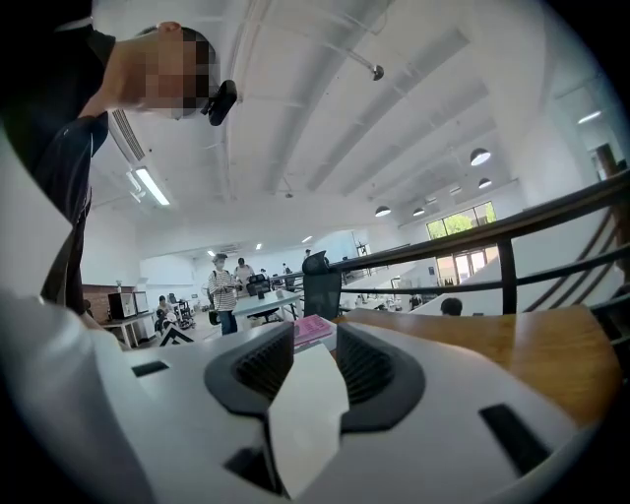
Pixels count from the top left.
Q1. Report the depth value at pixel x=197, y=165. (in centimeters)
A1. 228.4

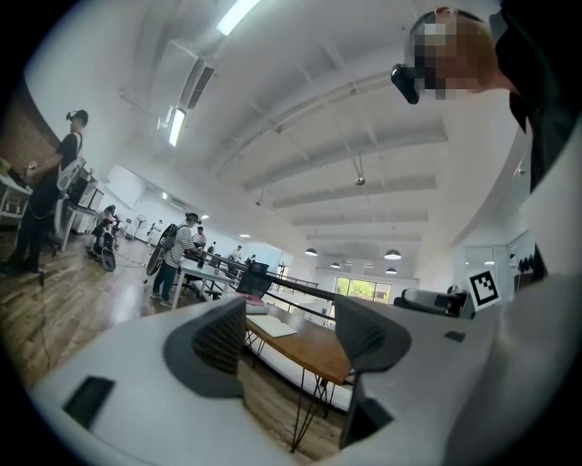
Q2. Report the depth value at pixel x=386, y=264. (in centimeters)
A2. 546.5

